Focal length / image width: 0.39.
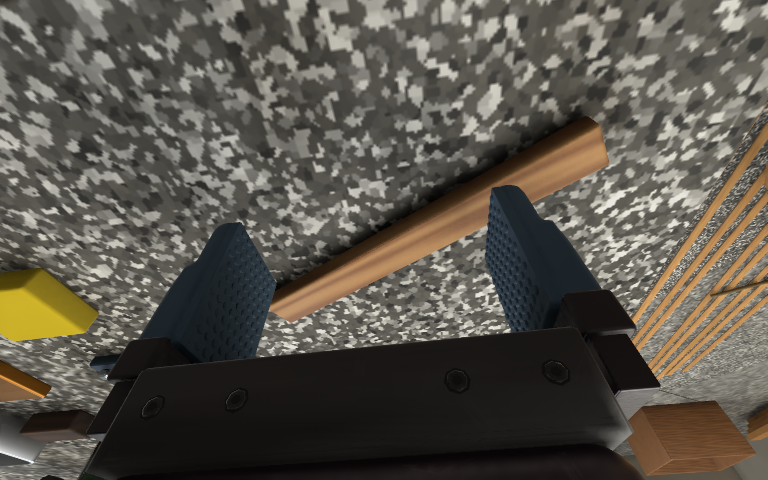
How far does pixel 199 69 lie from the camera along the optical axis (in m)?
0.114

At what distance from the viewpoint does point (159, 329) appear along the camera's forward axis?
87 millimetres

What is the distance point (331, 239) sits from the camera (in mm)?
170

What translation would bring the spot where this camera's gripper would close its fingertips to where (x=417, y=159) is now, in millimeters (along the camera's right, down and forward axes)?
(20, -36, 9)

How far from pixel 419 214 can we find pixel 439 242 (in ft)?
0.058

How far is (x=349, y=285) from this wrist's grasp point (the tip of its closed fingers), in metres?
0.055

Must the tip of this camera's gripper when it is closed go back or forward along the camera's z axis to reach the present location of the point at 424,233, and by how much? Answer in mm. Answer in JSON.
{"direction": "forward", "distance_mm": 23}

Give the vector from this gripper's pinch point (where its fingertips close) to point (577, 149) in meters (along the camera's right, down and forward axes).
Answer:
(0.083, -0.037, -0.005)

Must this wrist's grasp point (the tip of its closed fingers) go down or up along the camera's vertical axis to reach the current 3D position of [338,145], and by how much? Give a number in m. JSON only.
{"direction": "up", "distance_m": 0.041}

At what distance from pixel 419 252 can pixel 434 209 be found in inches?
1.00

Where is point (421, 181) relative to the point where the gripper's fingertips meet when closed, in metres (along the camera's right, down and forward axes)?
(0.023, -0.028, 0.016)

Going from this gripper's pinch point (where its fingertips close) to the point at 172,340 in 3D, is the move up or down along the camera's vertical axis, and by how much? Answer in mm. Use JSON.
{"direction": "down", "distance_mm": 26}

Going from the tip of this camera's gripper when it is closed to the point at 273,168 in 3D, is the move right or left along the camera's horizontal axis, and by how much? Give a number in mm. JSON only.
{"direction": "left", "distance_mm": 44}

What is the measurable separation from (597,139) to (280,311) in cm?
18.2

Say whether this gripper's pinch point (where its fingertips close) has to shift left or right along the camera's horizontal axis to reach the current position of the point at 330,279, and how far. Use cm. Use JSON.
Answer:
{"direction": "left", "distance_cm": 2.4}

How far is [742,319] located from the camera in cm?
165.1

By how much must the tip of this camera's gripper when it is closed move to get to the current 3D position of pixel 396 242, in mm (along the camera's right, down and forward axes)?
(12, 1, 26)

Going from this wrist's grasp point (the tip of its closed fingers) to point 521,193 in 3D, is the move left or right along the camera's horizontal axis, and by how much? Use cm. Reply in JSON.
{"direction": "right", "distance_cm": 5.3}

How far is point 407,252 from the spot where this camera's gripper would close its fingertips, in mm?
36

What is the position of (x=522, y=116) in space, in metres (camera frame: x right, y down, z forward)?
(0.056, -0.050, 0.128)
